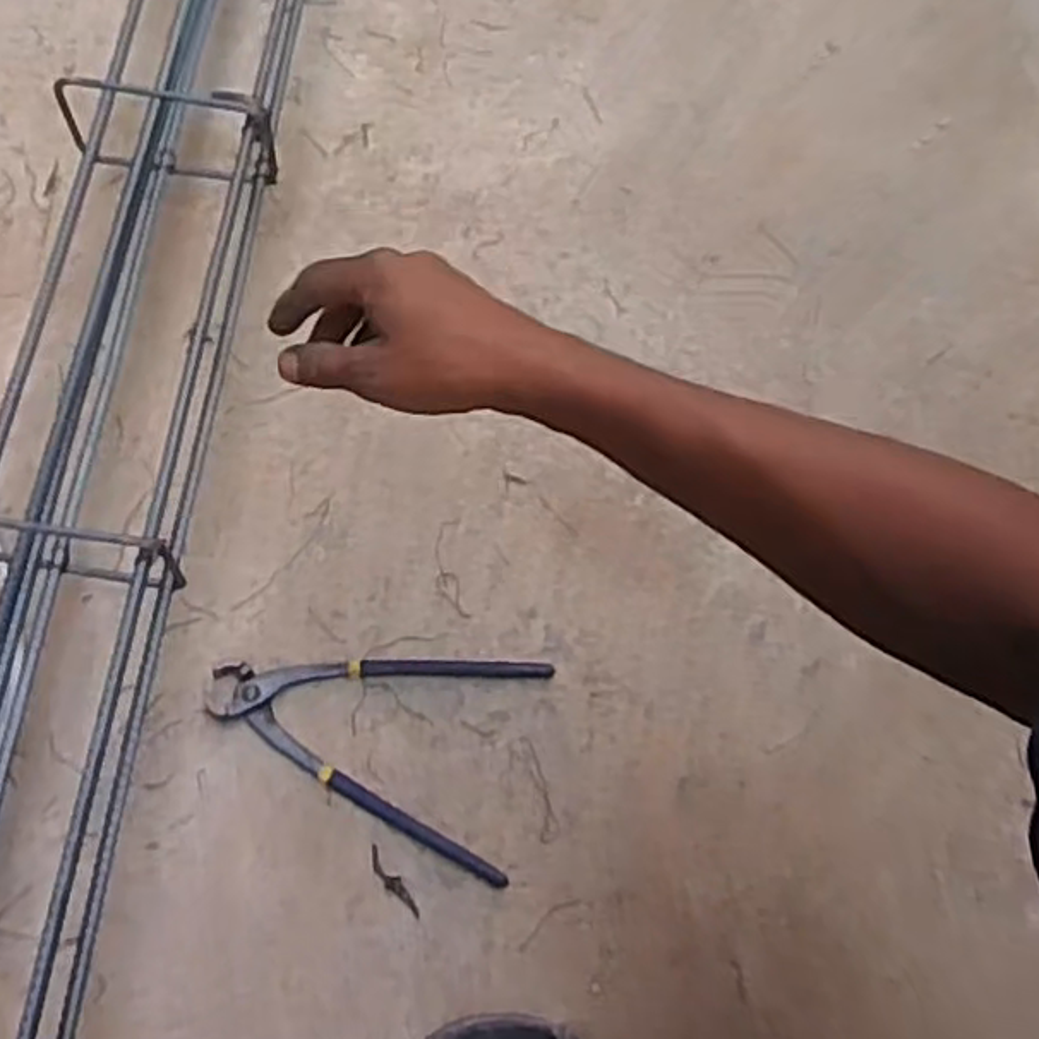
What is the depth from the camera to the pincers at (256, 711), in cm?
67.3
